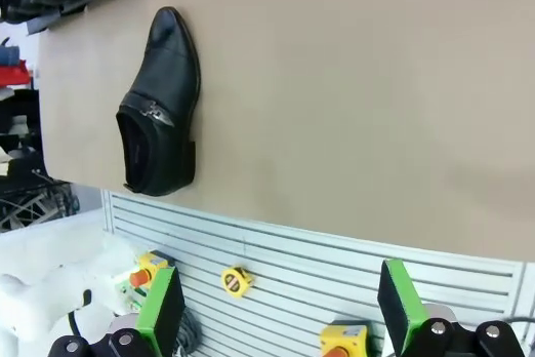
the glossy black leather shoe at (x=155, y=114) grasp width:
10.4 cm.
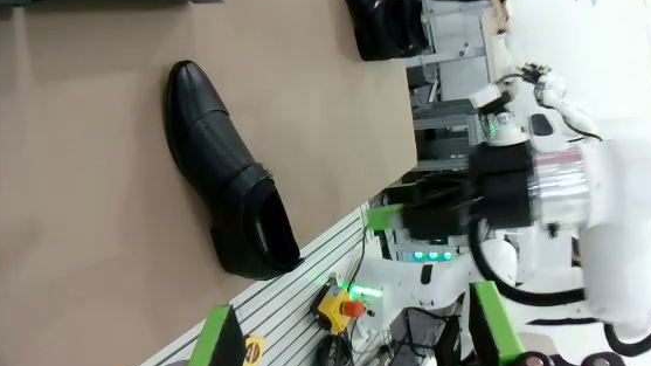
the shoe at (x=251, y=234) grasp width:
7.5 cm.
